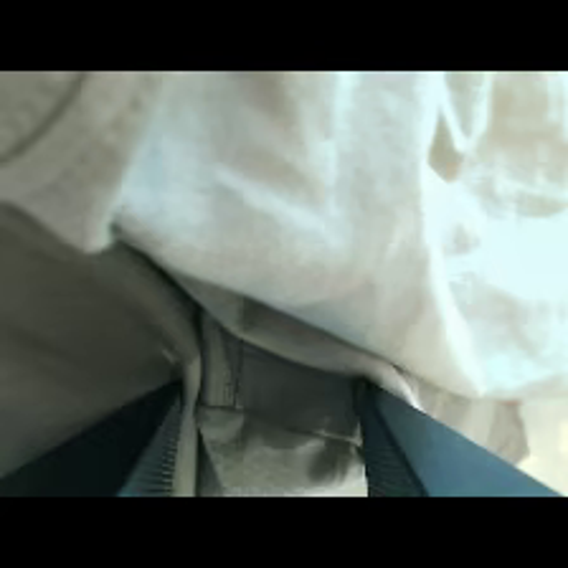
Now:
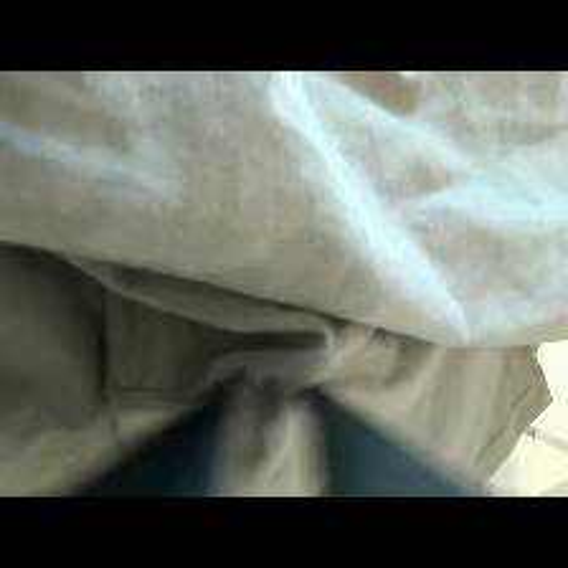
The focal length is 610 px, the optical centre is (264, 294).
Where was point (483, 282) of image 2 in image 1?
[502, 337]
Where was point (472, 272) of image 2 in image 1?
[496, 327]
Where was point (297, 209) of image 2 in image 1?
[417, 266]
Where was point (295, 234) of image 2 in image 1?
[410, 289]
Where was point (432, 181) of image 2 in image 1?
[470, 240]
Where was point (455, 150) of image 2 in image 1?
[487, 213]
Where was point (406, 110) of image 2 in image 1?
[453, 173]
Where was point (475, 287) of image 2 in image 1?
[496, 341]
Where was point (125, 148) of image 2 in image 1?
[313, 204]
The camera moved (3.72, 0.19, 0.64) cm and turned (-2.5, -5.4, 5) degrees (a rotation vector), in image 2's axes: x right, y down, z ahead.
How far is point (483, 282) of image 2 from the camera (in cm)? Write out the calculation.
Match in image 1: (502, 337)
Lens distortion: small
Corrected for the turn = (502, 337) rotated by (2.5, 5.4, -5) degrees = (572, 287)
Disparity in x = 572 - 483 = 89 px
Pixels from centre = 572 - 264 = 308 px
Depth = (focal length * move right - pixels from centre * move ahead) / disparity = (610 * 3.72 - 308 * 0.64) / 89 = (2269.2 - 197.12) / 89 = 2072.08 / 89 = 23.3 cm
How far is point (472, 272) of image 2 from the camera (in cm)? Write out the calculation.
Match in image 1: (496, 327)
Lens distortion: small
Corrected for the turn = (496, 327) rotated by (2.5, 5.4, -5) degrees = (565, 277)
Disparity in x = 565 - 472 = 93 px
Pixels from centre = 565 - 264 = 301 px
Depth = (focal length * move right - pixels from centre * move ahead) / disparity = (610 * 3.72 - 301 * 0.64) / 93 = (2269.2 - 192.64) / 93 = 2076.56 / 93 = 22.3 cm
